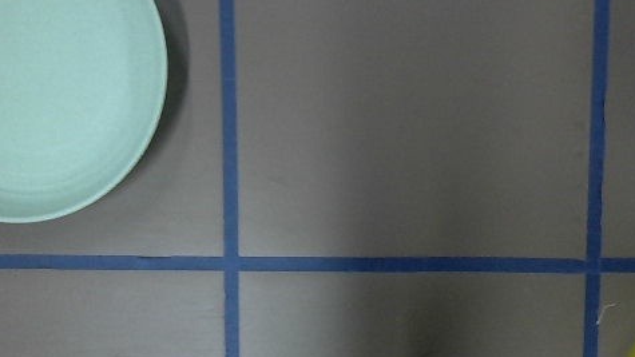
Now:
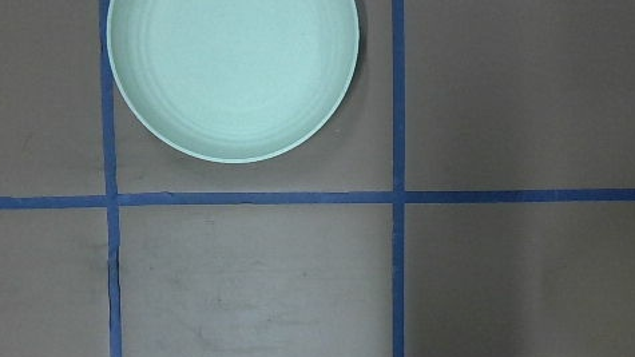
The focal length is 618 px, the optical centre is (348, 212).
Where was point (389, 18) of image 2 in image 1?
[217, 41]
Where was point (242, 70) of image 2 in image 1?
[35, 104]
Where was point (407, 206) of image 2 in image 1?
[241, 275]
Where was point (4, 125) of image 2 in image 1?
out of view
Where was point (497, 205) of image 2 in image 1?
[353, 275]
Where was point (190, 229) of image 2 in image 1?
out of view
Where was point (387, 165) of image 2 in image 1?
[215, 224]
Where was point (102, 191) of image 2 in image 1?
out of view
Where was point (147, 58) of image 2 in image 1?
out of view
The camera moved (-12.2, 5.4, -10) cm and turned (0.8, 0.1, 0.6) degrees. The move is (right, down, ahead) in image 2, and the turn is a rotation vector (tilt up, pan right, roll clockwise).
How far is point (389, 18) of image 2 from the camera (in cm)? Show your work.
In image 1: (217, 41)
Lens distortion: small
Corrected for the turn = (217, 41) rotated by (-0.8, -0.1, -0.6) degrees = (215, 52)
Parallax in x = 215 - 389 = -174 px
Pixels from centre = 215 - 348 = -133 px
Depth = (focal length * move right - pixels from centre * move ahead) / parallax = (618 * (-12.2) - (-133) * (-10)) / (-174) = (-7539.6 - 1330) / (-174) = -8869.6 / (-174) = 51.0 cm
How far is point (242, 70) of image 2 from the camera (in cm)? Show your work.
In image 1: (35, 104)
Lens distortion: small
Corrected for the turn = (35, 104) rotated by (-0.8, -0.1, -0.6) degrees = (33, 116)
Parallax in x = 33 - 242 = -209 px
Pixels from centre = 33 - 348 = -315 px
Depth = (focal length * move right - pixels from centre * move ahead) / parallax = (618 * (-12.2) - (-315) * (-10)) / (-209) = (-7539.6 - 3150) / (-209) = -10689.6 / (-209) = 51.1 cm
